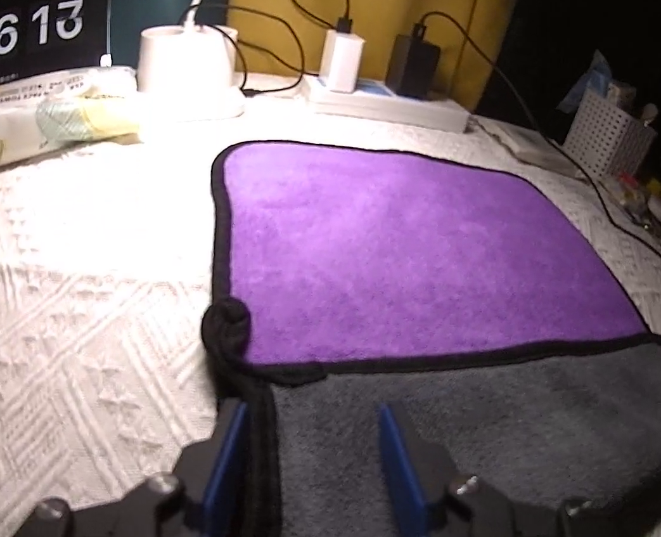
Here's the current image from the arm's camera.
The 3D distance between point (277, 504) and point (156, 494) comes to 41 mm.
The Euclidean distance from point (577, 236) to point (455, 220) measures 136 mm.
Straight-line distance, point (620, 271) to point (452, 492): 322 mm.
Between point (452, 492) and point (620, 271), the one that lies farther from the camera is point (620, 271).
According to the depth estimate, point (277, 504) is 93 mm from the camera.
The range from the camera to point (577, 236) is 290 mm.
